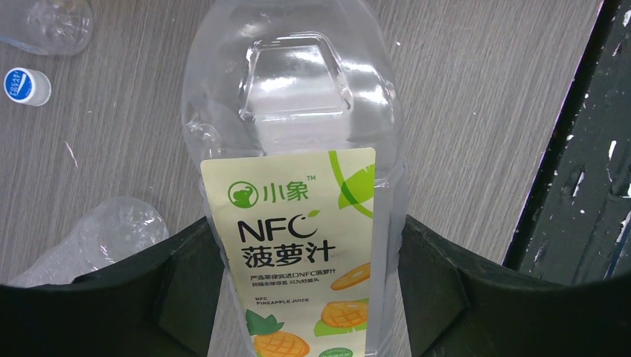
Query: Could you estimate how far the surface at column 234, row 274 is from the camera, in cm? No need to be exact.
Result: The depth is 11 centimeters.
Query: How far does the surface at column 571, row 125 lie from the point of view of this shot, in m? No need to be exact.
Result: Looks like 0.23 meters.
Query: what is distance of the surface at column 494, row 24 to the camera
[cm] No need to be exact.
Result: Around 23 centimeters.
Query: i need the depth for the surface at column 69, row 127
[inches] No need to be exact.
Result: 11 inches from the camera.
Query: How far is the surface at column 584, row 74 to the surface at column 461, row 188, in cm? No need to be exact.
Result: About 12 centimeters apart.
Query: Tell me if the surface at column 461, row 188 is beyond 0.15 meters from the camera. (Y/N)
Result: Y.
